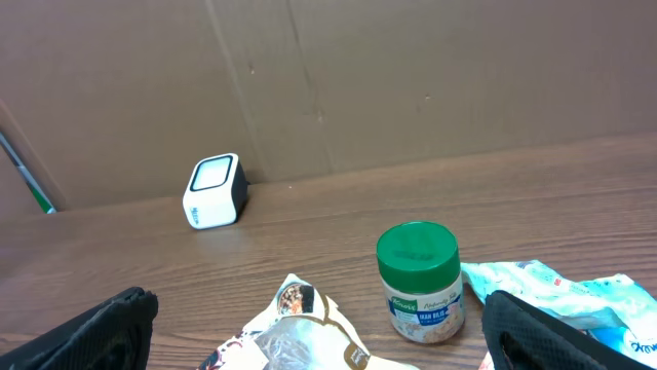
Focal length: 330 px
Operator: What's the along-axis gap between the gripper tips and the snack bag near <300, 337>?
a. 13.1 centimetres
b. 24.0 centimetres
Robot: a
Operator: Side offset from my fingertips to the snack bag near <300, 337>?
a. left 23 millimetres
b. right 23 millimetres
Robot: a
